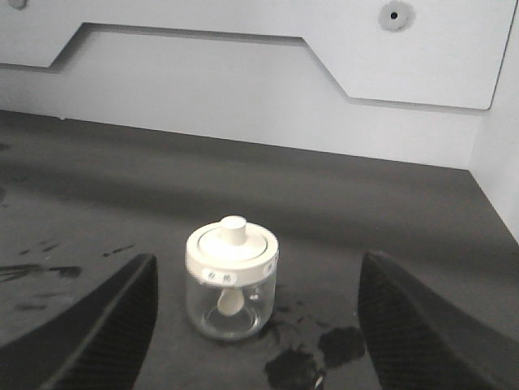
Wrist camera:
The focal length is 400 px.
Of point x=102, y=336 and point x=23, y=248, point x=23, y=248 is lower.
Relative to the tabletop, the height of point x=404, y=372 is 19.8 centimetres.
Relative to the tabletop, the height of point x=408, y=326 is 20.7 centimetres.
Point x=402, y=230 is 0.0 centimetres above the tabletop.
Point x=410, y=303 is 21.1 centimetres above the tabletop.
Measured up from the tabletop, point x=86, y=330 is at 21.0 centimetres.
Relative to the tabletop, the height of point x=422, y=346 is 20.9 centimetres.
